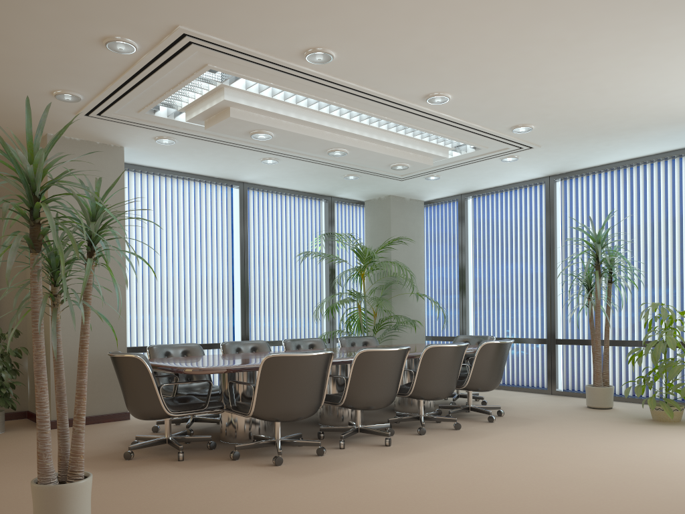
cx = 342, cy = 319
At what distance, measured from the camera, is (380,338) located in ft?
28.9

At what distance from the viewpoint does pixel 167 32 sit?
13.0ft

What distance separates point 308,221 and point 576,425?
5071mm

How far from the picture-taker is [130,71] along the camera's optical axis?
4536mm

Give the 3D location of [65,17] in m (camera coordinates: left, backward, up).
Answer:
(1.76, -3.75, 1.92)

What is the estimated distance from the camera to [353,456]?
4718 mm

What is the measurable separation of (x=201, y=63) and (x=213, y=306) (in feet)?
13.8

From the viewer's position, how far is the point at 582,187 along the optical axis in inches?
315

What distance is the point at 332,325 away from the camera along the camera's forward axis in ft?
30.8

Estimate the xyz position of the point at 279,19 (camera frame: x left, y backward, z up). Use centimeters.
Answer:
(40, -380, 193)

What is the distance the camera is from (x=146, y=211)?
7538 mm

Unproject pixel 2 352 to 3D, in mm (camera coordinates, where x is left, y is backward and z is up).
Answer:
(3259, -5651, -312)

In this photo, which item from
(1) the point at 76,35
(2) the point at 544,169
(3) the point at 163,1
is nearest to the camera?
(3) the point at 163,1

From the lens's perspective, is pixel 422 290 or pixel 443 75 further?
pixel 422 290

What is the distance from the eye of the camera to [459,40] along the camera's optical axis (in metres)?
4.13

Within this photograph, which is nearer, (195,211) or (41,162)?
(41,162)

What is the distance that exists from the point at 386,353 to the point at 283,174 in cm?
388

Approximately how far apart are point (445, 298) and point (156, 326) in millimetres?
4681

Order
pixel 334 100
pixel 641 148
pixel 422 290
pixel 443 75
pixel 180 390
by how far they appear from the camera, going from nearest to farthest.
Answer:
1. pixel 443 75
2. pixel 334 100
3. pixel 180 390
4. pixel 641 148
5. pixel 422 290

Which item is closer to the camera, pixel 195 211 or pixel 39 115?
pixel 39 115

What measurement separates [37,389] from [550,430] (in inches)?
183

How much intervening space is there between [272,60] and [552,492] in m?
3.59

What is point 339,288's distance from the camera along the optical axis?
9.62m
